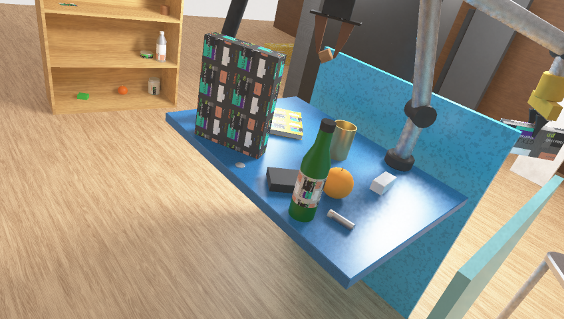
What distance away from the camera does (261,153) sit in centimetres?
98.8

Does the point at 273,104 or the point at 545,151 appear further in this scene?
the point at 545,151

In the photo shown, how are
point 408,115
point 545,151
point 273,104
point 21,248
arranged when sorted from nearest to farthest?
point 273,104
point 408,115
point 545,151
point 21,248

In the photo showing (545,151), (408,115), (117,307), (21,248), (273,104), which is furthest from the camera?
(21,248)

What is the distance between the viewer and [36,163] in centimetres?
175.6

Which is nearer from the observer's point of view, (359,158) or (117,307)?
(359,158)

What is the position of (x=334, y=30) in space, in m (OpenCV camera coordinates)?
(0.304, -0.744, 2.070)

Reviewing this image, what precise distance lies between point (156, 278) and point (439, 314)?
108.8 cm

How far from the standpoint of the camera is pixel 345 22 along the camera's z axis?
82.7cm

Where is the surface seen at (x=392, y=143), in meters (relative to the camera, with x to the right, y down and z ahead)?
(0.401, -0.057, 1.311)

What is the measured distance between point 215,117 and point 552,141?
1.01 m

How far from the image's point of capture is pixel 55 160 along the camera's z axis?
180.8 centimetres

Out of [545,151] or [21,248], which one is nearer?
[545,151]

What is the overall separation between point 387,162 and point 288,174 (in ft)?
1.22

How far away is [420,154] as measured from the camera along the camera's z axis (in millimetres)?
1238

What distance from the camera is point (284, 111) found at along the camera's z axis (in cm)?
125.9

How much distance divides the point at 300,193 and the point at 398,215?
0.949 ft

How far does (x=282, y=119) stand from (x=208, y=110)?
1.001 ft

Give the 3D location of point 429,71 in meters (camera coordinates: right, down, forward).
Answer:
(0.389, -0.232, 0.949)

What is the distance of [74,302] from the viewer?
1194 millimetres

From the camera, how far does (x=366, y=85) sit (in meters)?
1.34

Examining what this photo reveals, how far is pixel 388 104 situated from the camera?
4.227 feet

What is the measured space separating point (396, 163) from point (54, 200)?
1432 millimetres
